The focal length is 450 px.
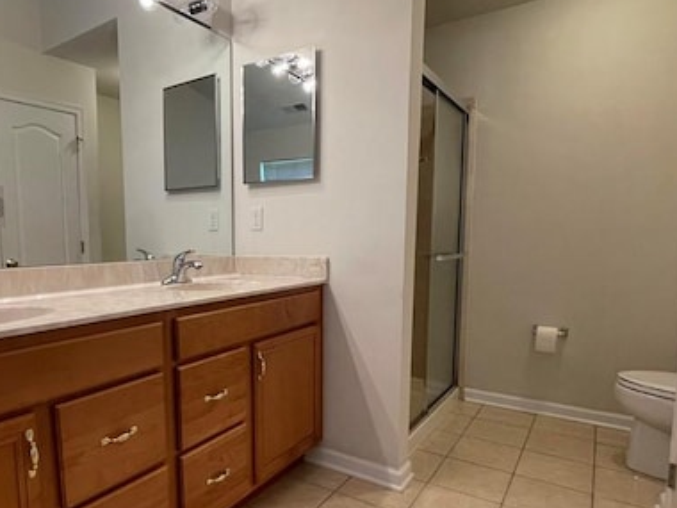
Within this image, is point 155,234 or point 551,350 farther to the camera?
point 551,350

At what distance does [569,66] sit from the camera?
2.63 meters

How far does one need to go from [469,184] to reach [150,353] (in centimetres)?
221

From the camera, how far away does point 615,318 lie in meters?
2.56

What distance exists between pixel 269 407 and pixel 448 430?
122cm

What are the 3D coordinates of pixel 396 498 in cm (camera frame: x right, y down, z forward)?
(21, 97, 177)

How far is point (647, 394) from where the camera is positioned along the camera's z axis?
1.99 meters

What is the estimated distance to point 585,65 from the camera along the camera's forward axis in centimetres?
260

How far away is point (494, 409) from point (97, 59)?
2694 millimetres

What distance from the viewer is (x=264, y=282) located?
1.80 meters

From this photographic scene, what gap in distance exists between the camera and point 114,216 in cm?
167

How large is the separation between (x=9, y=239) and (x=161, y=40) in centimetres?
105

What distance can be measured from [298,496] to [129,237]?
1241 millimetres

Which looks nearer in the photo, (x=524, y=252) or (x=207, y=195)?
(x=207, y=195)

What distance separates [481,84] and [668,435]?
6.43ft

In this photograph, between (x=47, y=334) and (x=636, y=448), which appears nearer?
(x=47, y=334)

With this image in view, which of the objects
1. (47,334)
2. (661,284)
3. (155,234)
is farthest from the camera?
(661,284)

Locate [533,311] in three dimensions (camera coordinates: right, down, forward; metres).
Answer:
(1.07, 0.34, 2.73)

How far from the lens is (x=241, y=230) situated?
83.7 inches

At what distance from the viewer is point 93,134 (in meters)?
1.59

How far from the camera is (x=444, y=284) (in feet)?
8.65

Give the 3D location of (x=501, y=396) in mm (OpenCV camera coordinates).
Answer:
(939, 863, 2804)

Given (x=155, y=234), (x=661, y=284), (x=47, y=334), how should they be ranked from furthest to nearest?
(x=661, y=284), (x=155, y=234), (x=47, y=334)
